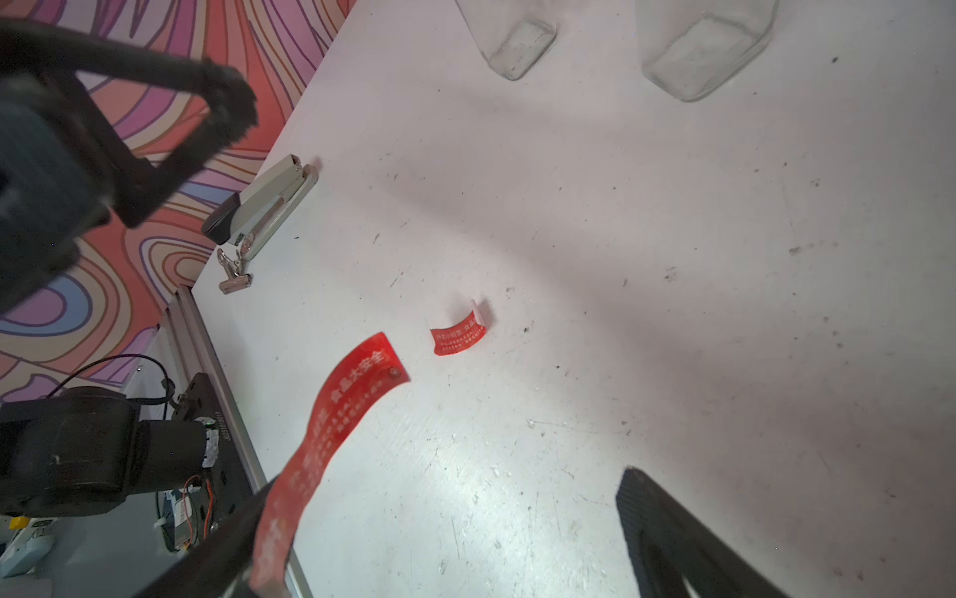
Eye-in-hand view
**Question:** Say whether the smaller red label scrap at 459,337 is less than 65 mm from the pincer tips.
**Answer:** No

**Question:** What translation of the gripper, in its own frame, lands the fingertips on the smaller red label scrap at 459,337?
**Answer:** 4 mm to the left, then 48 mm down, then 148 mm forward

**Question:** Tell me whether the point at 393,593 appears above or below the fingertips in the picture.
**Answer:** Below

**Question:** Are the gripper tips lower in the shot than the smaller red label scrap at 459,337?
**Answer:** Yes

